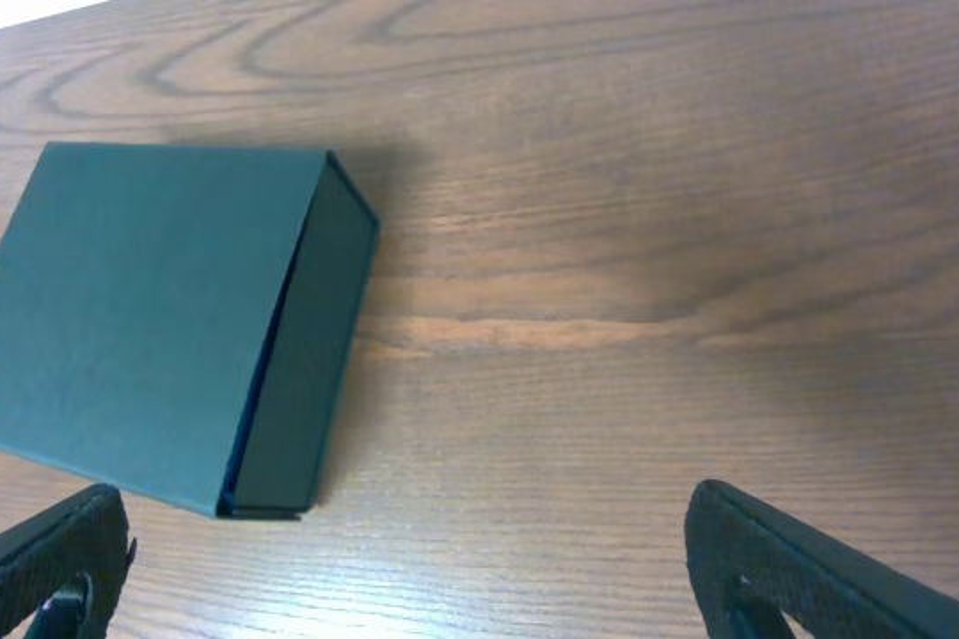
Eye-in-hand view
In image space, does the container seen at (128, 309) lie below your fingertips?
No.

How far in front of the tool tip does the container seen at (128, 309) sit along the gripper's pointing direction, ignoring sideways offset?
Around 19.1 cm to go.

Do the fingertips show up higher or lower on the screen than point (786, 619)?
The fingertips are higher in the photo.

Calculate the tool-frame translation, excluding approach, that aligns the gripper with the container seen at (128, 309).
The gripper should go 13.6 cm left and 4.5 cm down.

